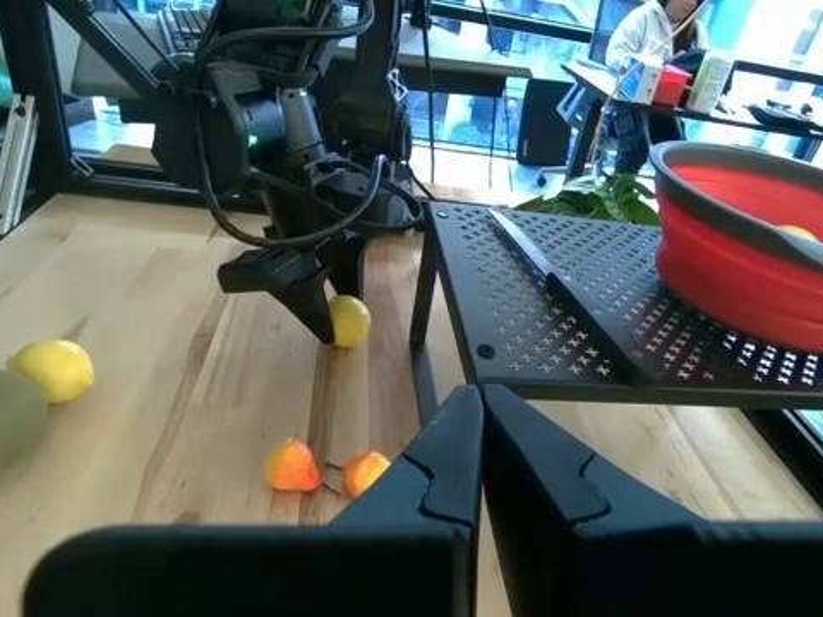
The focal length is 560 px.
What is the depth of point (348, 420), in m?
0.42
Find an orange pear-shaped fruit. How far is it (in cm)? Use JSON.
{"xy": [292, 473], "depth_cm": 34.7}
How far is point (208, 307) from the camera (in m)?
0.51
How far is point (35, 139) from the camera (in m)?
0.59
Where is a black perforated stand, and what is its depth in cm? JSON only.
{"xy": [672, 360], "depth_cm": 30.6}
